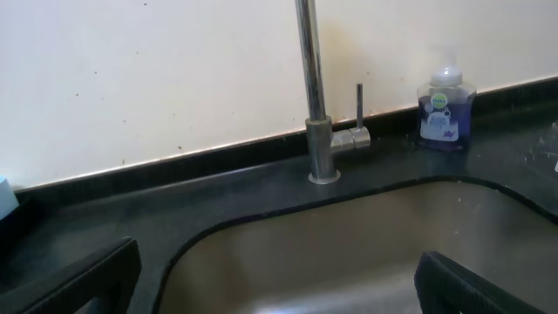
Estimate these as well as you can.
i need the depth for the soap bottle @ x=446, y=95
In millimetres, please. Tell me briefly.
The soap bottle @ x=446, y=95 sits about 395 millimetres away.
i need the depth for the faucet
In millimetres, please. Tell me briefly.
The faucet sits about 376 millimetres away.
What's the sideways correction so the jaws line up with the soap bottle @ x=446, y=95 (millimetres)? Tell me briefly.
Roughly 229 millimetres to the right.
